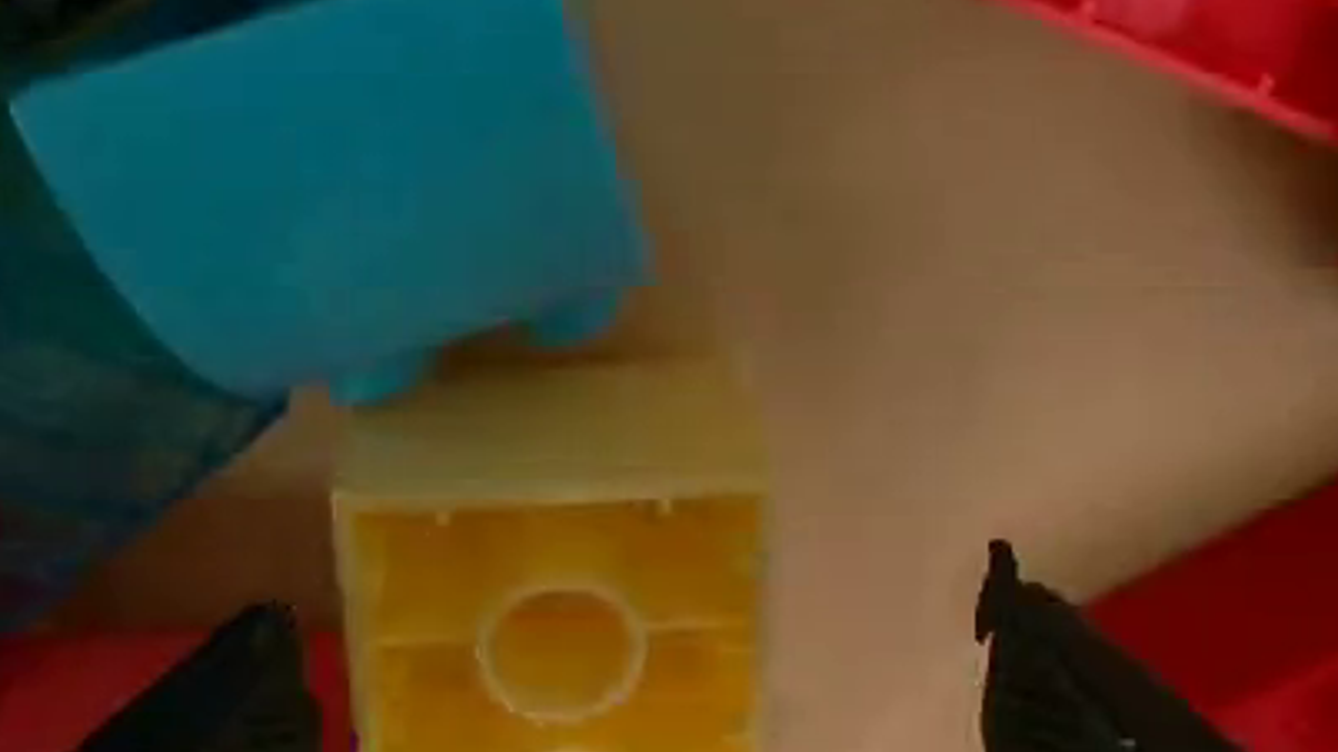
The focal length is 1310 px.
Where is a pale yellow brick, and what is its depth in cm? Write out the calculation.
Position in the image: (560, 683)
Edges: (352, 674), (758, 669)
Size in pixels = sqrt((758 - 352)**2 + (674 - 669)**2) = 406 px
True size ~ 3.1 cm
Distance from the camera = focal length * true size / size in pixels = 1310 * 3.1 / 406 = 10.0 cm
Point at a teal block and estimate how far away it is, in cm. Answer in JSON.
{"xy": [351, 164], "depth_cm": 7.8}
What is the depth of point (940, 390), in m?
0.12
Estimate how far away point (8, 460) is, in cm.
9.0
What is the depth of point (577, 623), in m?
0.10
